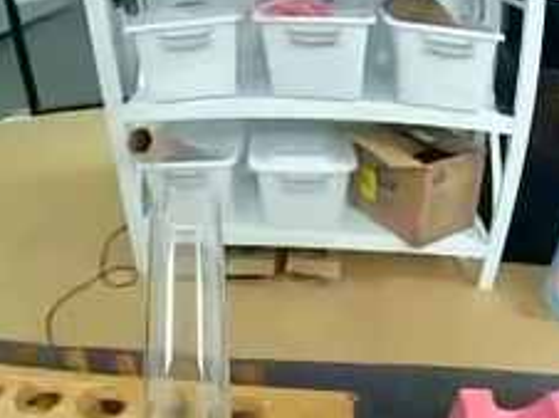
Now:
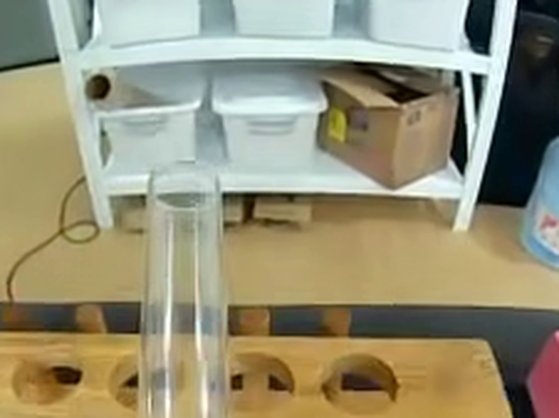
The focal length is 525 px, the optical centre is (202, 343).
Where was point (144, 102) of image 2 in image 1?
[184, 156]
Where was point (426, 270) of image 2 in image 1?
[448, 327]
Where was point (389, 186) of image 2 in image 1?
[415, 244]
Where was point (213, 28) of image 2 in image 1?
[250, 87]
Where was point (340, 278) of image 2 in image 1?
[363, 332]
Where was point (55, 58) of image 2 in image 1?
[101, 105]
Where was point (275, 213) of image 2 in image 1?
[306, 268]
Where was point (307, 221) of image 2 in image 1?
[337, 276]
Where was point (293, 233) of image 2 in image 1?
[322, 288]
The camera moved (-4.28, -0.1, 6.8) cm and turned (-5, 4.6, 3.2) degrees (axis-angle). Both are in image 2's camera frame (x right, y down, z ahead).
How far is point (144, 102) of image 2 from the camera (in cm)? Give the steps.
Match in image 1: (184, 156)
Lens distortion: too large to triangulate
Depth ≈ 133.8 cm
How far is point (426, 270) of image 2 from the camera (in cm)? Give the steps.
Match in image 1: (448, 327)
Lens distortion: too large to triangulate
Depth ≈ 138.7 cm
